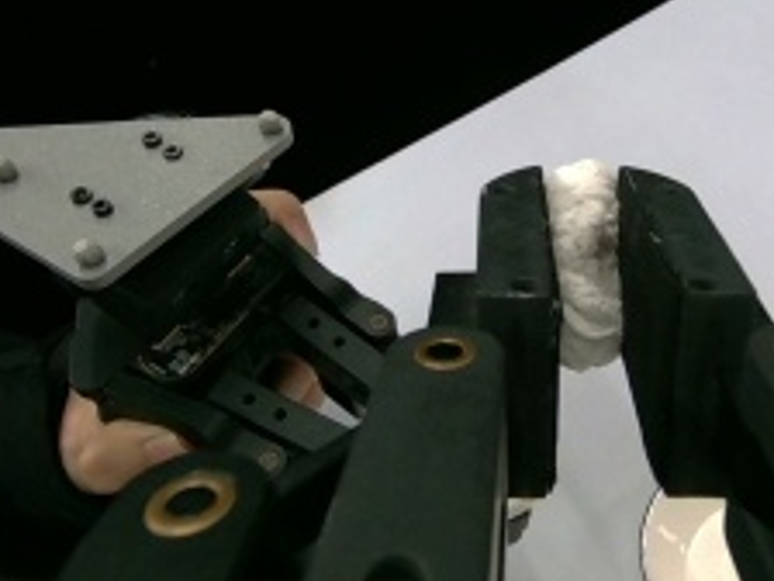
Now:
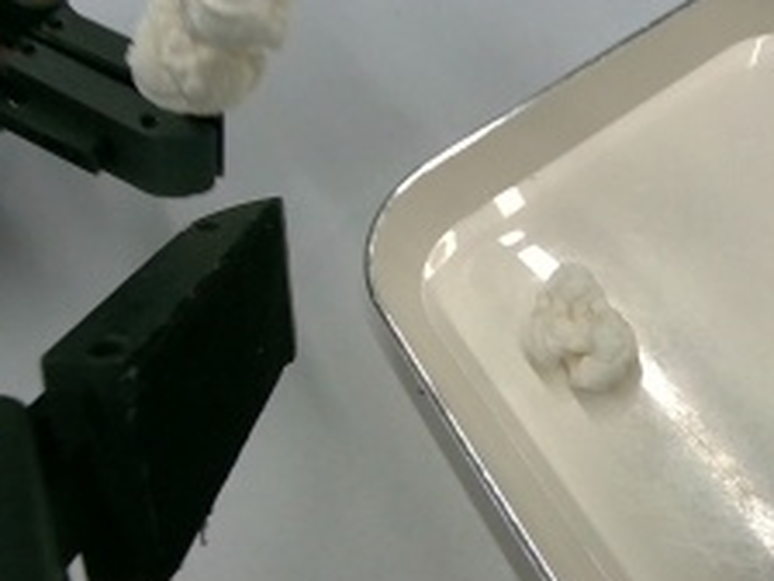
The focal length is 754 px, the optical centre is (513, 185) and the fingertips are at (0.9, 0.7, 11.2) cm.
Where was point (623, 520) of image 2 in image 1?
out of view
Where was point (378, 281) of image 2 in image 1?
[650, 570]
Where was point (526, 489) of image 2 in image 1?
out of view
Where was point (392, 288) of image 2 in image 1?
[661, 576]
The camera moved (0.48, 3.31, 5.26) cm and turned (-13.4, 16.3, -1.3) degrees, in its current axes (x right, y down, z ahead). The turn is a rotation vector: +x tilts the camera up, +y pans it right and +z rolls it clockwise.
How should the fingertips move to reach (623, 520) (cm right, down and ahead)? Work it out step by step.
In image 1: out of view, so can't triangulate
Estimated depth ≈ 14.2 cm
Right of the camera = (x − centre x) × depth ÷ focal length = (623 − 513) × 14.2 ÷ 754 = 2.1 cm
Down from the camera = (y − centre y) × depth ÷ focal length = (520 − 185) × 14.2 ÷ 754 = 6.3 cm
From the fingertips = (right, down, depth) − fingertips = (2.1, 6.3, 14.2) − (0.9, 0.7, 11.2) = (1.2, 5.6, 3.0) cm
Would the fingertips close on that exact spot? no
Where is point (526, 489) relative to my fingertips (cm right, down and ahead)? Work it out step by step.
In image 1: out of view, so can't triangulate
Estimated depth ≈ 14.8 cm
Right of the camera = (x − centre x) × depth ÷ focal length = (526 − 513) × 14.8 ÷ 754 = 0.3 cm
Down from the camera = (y − centre y) × depth ÷ focal length = (489 − 185) × 14.8 ÷ 754 = 6.0 cm
From the fingertips = (right, down, depth) − fingertips = (0.3, 6.0, 14.8) − (0.9, 0.7, 11.2) = (-0.6, 5.3, 3.6) cm
Would the fingertips close on that exact spot? no
